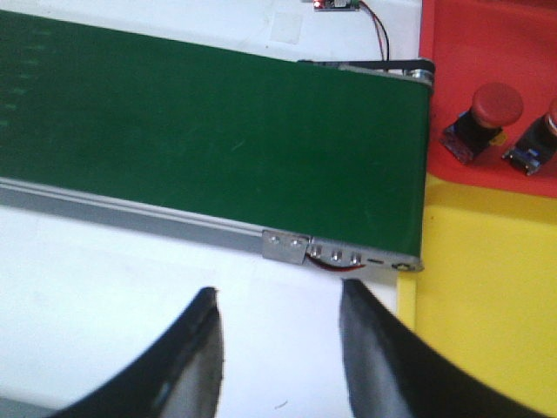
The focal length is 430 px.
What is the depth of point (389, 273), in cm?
36.0
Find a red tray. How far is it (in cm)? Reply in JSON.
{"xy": [479, 41], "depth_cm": 45.1}
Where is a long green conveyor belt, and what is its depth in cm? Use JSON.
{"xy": [308, 150], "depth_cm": 32.2}
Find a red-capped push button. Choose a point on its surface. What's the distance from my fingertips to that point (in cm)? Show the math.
Where the fingertips would meet: at (286, 316), depth ≈ 11.7 cm
Red-capped push button: at (498, 106), depth ≈ 32.8 cm
Forward = object depth - fingertip depth = 32.8 - 11.7 = 21.1 cm
Right of the fingertips ≈ 16.6 cm
Down from the fingertips ≈ -10.2 cm
Distance = sqrt(forward^2 + right^2 + down^2) = sqrt(21.1^2 + 16.6^2 + (-10.2)^2) = 28.7 cm
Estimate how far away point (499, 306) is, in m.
0.350
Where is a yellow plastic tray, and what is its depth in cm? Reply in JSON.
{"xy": [480, 304], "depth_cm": 35.0}
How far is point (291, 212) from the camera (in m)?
0.302
